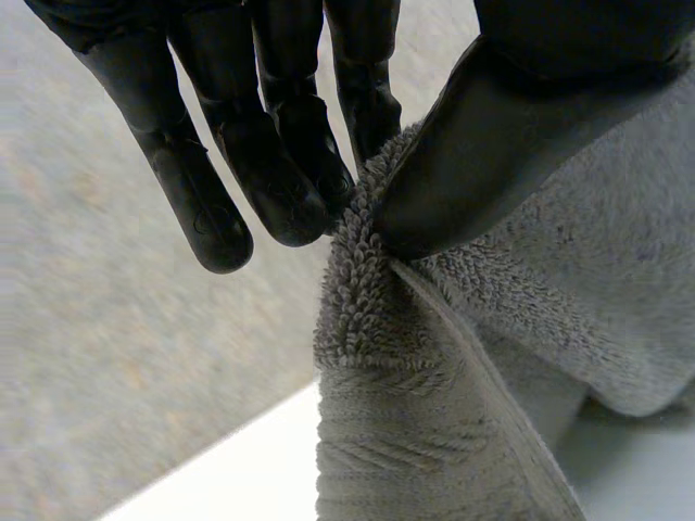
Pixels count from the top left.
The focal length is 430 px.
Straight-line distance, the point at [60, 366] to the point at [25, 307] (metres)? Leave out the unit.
0.087
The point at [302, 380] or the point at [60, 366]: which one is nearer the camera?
point at [60, 366]
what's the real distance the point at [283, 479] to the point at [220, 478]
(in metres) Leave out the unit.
0.096
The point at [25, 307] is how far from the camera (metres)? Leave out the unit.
0.541
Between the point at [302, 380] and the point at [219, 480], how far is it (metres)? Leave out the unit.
0.189
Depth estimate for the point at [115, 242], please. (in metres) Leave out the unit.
0.582
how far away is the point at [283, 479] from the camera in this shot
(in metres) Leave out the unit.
0.513
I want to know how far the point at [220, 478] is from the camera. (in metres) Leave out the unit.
0.549
